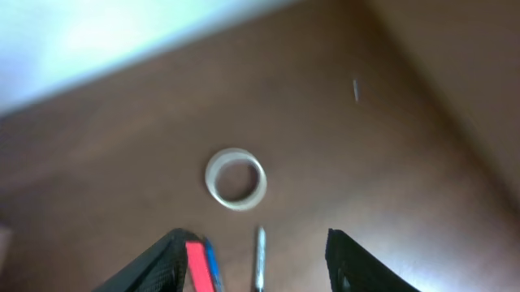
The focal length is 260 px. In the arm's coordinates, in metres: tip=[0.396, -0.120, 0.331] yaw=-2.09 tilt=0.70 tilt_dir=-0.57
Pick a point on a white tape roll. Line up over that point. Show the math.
White tape roll: pixel (231, 155)
Where the gripper would land: (249, 222)
Error right in the picture: about -0.032 m
Error up in the picture: about 0.113 m
Picture right, in the arm's axes = (cos(yaw), sin(yaw)) = (cos(-2.09), sin(-2.09)) = (-0.496, -0.868)
Picture up, in the arm's axes = (-sin(yaw), cos(yaw)) = (0.868, -0.496)
Move = error right * picture right + error up * picture up = -0.032 * (-0.496, -0.868) + 0.113 * (0.868, -0.496) = (0.114, -0.028) m
New position = tip + move = (0.396, -0.120) + (0.114, -0.028) = (0.510, -0.148) m
Length of the move = sqrt(0.114^2 + (-0.028)^2) = 0.117 m
Lined up before moving (within 0.02 m)? 0.117 >= 0.02, so no
